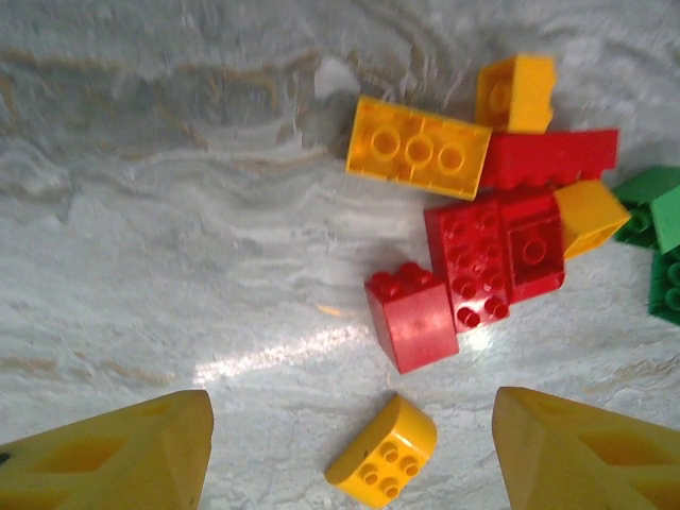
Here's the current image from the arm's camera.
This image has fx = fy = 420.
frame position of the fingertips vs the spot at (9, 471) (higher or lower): higher
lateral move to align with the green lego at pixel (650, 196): 0.16 metres right
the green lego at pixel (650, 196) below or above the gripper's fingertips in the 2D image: above
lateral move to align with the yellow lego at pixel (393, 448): 0.02 metres right
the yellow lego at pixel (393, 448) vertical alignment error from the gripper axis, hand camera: 0.11 metres down
